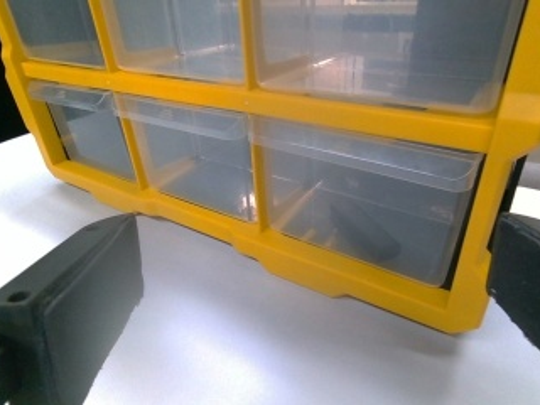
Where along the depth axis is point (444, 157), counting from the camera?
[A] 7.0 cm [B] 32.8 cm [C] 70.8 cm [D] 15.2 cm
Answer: D
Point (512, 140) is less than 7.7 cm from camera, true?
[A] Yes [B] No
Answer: B
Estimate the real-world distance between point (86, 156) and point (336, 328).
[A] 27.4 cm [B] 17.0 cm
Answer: A
